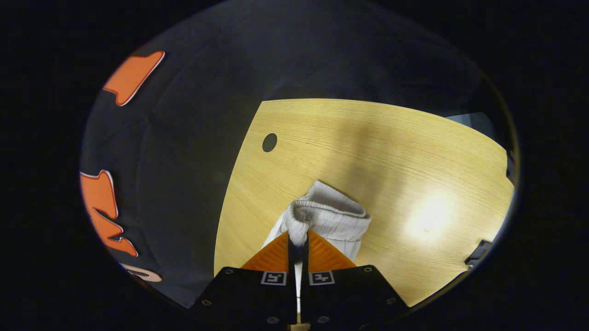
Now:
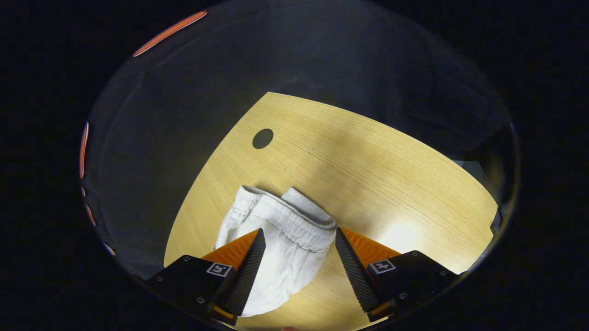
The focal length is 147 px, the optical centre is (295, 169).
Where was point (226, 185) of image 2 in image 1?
[251, 189]
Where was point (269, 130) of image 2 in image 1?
[273, 134]
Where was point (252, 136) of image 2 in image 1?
[261, 143]
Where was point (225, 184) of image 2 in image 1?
[251, 188]
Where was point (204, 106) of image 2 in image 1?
[211, 128]
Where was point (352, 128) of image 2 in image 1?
[343, 113]
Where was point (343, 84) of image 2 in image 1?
[324, 75]
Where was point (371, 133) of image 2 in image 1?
[363, 113]
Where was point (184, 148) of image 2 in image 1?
[205, 170]
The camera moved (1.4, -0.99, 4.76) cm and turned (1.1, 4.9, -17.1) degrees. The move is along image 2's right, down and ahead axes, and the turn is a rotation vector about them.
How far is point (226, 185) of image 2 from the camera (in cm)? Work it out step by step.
Same point in image 1: (251, 189)
Lens distortion: too large to triangulate
Depth ≈ 36.1 cm
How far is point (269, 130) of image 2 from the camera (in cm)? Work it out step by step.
Same point in image 1: (273, 134)
Lens distortion: too large to triangulate
Depth ≈ 36.2 cm
